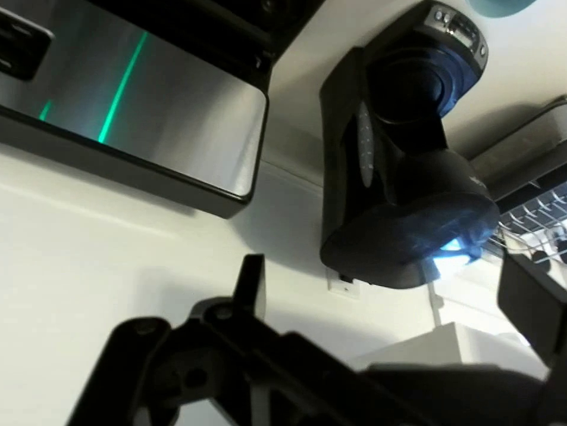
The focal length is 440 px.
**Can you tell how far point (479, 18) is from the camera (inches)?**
24.2 in

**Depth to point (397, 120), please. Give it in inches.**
26.7 in

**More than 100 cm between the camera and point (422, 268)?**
no

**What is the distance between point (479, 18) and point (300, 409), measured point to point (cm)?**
67.7 cm

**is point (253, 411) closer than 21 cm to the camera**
yes

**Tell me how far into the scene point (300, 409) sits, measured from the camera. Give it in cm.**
8.3 cm

